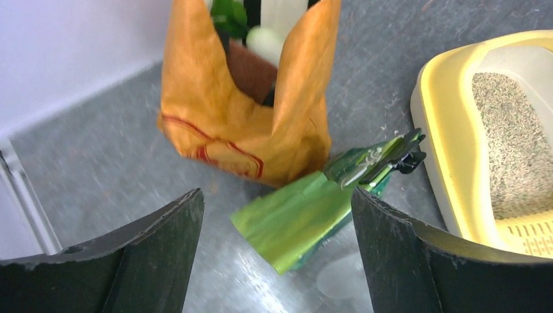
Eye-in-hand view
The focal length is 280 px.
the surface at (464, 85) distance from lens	39.4 cm
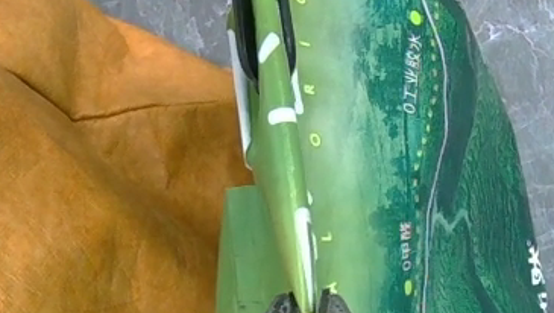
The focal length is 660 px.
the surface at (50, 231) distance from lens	21.5 cm
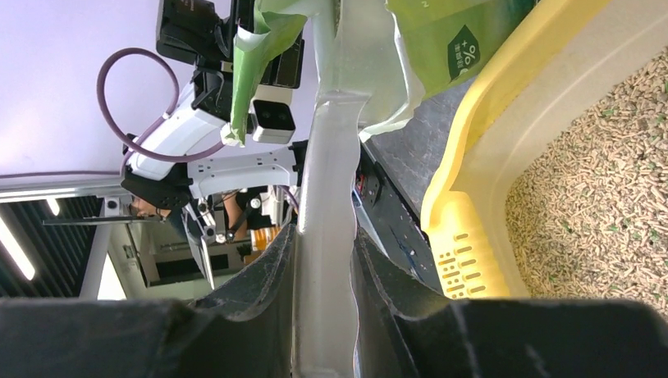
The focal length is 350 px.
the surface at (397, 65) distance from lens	17.5 cm
